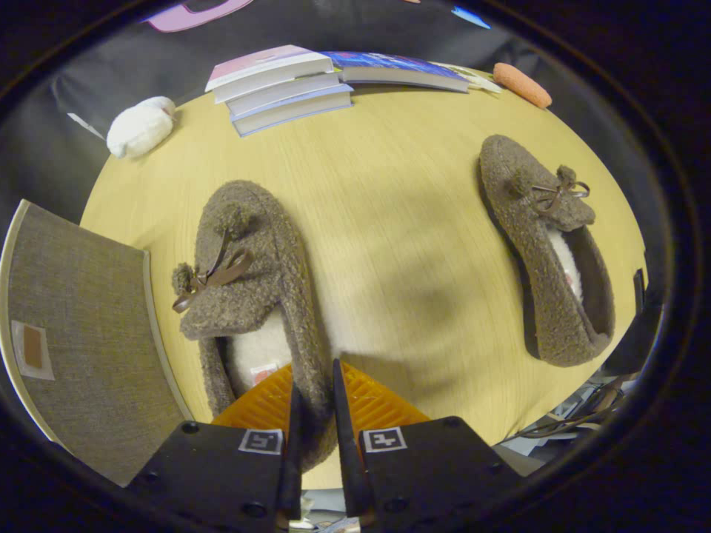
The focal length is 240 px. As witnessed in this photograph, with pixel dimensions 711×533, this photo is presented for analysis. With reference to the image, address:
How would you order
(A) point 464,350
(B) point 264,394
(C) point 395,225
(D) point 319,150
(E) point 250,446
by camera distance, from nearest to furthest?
(E) point 250,446
(B) point 264,394
(A) point 464,350
(C) point 395,225
(D) point 319,150

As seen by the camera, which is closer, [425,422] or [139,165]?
[425,422]

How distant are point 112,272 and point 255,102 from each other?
27.7cm

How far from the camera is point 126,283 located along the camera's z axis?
154 millimetres

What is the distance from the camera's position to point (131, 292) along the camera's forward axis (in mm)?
159

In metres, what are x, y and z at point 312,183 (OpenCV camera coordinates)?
(-0.039, -0.092, 0.220)

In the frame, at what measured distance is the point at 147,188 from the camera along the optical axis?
0.792ft

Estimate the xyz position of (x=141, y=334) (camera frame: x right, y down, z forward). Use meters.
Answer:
(-0.195, 0.071, 0.150)

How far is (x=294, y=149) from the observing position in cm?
24.1

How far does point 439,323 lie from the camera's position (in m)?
0.169

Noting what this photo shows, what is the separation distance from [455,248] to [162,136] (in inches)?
19.07

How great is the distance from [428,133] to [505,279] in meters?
0.211

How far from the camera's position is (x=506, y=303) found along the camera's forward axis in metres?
0.172

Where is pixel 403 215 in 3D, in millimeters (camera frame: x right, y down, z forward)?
(42, -51, 203)

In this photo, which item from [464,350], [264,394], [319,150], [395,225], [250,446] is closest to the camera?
[250,446]

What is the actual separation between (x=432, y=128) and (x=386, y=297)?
253 mm

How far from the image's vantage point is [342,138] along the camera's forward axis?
24.5 cm

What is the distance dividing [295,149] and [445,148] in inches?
6.76

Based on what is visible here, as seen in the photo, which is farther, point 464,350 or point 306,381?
point 464,350

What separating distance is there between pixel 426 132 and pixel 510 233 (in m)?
0.183

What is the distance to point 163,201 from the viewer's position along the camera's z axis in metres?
0.227

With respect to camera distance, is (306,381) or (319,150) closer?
(306,381)

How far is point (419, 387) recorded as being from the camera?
0.499 ft
